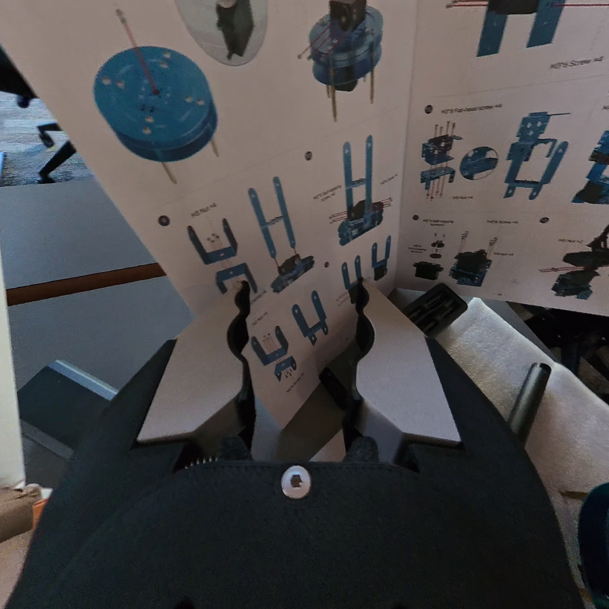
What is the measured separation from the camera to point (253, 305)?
0.471ft

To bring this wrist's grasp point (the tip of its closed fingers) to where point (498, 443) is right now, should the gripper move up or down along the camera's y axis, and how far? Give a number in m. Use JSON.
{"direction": "down", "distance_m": 0.047}

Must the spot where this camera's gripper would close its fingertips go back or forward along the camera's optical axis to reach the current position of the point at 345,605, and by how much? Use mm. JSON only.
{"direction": "back", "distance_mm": 116}

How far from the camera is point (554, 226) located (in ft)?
0.662

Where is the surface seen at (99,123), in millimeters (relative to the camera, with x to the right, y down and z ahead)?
(-73, -64, 91)

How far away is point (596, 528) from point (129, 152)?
32.7cm

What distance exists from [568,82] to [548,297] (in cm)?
17.6

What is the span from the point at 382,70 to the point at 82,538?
0.736ft

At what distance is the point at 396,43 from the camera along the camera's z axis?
0.149 meters

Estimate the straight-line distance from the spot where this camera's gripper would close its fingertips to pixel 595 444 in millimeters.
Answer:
331

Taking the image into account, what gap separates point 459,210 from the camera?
21.9 centimetres

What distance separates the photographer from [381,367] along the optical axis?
8.0 centimetres

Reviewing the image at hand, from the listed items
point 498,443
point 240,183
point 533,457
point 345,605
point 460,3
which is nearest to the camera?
point 345,605

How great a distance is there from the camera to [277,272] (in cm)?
15.4

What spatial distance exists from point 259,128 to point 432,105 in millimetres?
136

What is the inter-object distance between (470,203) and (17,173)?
1893 mm

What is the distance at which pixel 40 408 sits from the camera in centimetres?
15.9

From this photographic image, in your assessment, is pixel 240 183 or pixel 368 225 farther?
pixel 368 225

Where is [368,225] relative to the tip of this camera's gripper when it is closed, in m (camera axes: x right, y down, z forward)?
(0.051, -0.048, 0.050)

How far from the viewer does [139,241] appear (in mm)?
280

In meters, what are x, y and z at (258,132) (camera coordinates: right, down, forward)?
(-0.021, -0.081, 0.120)

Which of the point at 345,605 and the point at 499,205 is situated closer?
the point at 345,605

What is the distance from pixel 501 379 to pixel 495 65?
0.870 feet

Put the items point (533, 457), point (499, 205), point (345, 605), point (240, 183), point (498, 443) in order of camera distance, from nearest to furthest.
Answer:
1. point (345, 605)
2. point (498, 443)
3. point (240, 183)
4. point (499, 205)
5. point (533, 457)

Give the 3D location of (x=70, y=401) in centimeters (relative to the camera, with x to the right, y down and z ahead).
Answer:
(-14.9, 6.2, 16.3)

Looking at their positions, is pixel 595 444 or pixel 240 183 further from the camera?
pixel 595 444

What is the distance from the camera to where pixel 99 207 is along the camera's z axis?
0.302m
